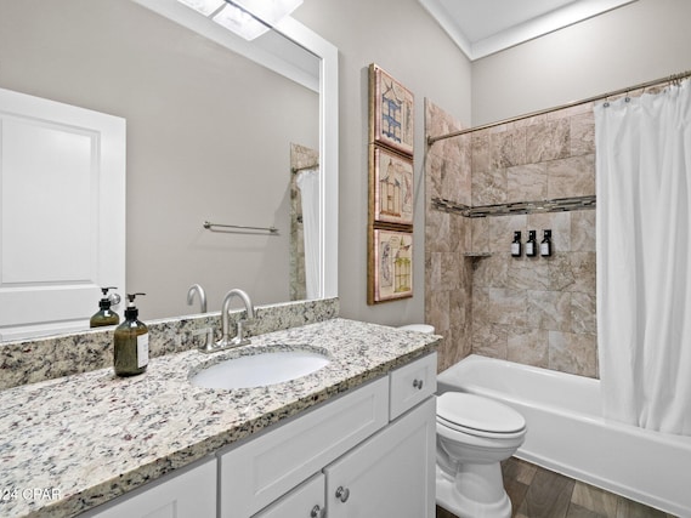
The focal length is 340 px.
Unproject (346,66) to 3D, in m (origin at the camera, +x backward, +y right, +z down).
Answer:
(-1.70, 0.01, -0.97)

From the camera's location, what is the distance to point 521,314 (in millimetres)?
2560

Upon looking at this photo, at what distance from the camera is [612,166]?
5.83 ft

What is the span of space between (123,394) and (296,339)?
580 mm

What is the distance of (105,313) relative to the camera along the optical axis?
0.99 meters

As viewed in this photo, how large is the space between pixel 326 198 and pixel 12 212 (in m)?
1.04

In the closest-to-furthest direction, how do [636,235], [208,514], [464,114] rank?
[208,514], [636,235], [464,114]

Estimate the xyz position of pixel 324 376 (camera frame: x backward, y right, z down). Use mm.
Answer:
(-857, -50, 297)

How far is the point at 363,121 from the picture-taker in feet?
5.83

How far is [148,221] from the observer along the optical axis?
1.08 m

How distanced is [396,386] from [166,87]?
120 cm

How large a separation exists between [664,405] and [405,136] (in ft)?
6.41

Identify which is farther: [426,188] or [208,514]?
[426,188]

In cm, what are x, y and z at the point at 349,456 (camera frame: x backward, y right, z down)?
(-86, 1, 50)

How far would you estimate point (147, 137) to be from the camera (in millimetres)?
1075

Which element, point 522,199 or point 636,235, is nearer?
point 636,235

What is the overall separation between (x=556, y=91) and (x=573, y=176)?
0.68 meters

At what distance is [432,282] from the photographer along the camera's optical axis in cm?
230

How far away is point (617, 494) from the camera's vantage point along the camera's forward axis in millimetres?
1611

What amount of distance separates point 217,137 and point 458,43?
2285mm

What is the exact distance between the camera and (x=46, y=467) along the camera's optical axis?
0.50 meters

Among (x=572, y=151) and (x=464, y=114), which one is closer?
(x=572, y=151)

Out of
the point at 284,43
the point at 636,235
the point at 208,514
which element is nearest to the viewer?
the point at 208,514
